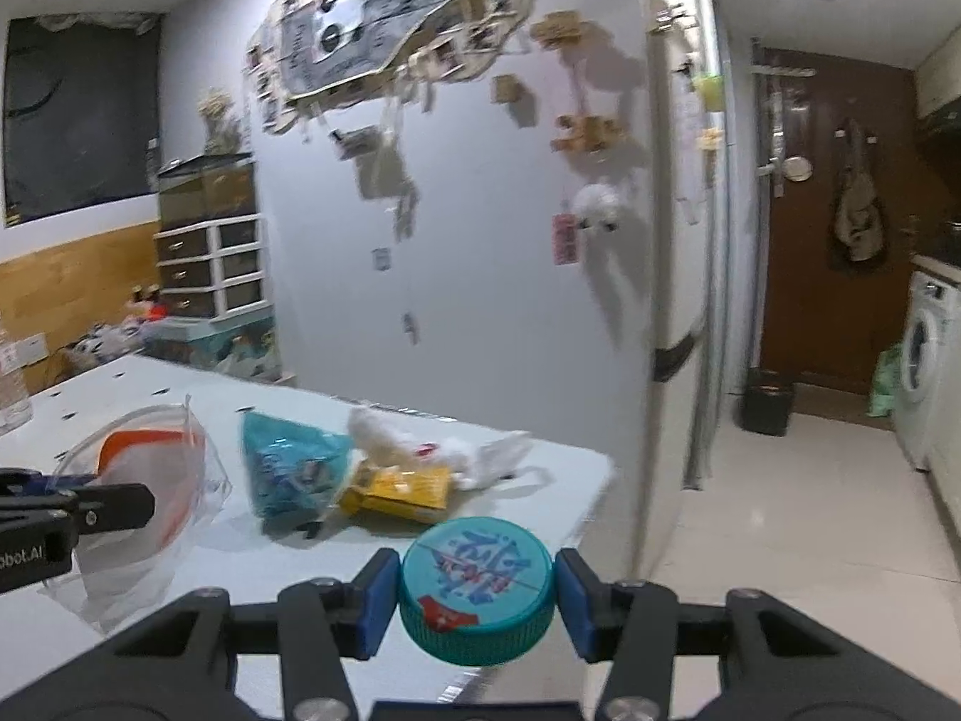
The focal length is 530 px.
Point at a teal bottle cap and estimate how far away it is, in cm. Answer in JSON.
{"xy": [475, 587], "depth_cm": 12.6}
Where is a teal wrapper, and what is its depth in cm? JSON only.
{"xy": [288, 470], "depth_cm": 43.7}
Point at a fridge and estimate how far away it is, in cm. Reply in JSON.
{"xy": [470, 255], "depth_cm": 113.5}
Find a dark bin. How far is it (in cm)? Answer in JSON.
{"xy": [764, 402], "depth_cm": 218.6}
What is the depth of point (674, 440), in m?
1.317
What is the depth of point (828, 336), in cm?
247.6
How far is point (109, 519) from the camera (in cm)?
14.6
